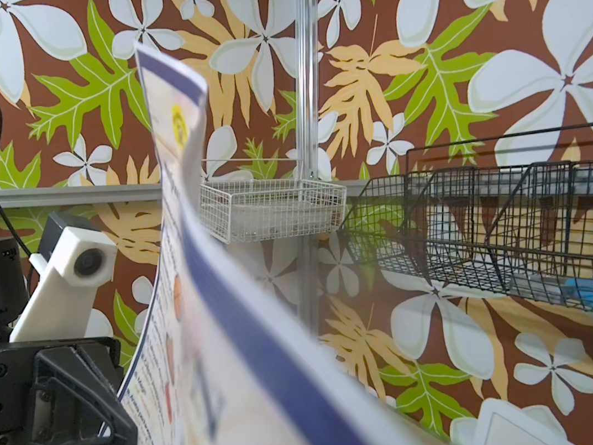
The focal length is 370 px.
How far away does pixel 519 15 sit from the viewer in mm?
580

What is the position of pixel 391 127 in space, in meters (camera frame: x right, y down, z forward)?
(0.158, -0.154, 0.746)

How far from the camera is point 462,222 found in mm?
649

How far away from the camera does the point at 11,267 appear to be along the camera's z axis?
9.62 inches

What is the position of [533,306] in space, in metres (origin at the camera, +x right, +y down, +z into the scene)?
(0.309, 0.111, 0.586)

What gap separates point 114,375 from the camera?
0.208 metres

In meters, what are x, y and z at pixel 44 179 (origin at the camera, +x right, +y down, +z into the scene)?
(-0.446, -0.074, 0.588)

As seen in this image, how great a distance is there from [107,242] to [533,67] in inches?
22.34

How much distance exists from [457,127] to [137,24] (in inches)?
22.52

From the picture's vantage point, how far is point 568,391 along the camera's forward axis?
0.559m

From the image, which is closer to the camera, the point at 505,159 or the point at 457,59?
the point at 505,159

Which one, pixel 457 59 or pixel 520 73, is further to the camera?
pixel 457 59

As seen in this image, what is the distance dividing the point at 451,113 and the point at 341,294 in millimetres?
402

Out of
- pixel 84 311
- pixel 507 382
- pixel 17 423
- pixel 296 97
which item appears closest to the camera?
pixel 17 423

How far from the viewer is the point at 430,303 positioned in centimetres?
70.9

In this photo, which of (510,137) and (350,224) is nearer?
(510,137)

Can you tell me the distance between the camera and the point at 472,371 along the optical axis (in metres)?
0.655

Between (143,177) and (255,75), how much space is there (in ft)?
1.067

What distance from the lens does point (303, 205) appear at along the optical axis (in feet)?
2.455

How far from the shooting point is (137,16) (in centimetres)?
68.0

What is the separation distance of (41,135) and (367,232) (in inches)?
25.27

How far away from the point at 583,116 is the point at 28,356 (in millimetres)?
617

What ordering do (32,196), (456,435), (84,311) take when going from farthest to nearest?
(456,435)
(32,196)
(84,311)
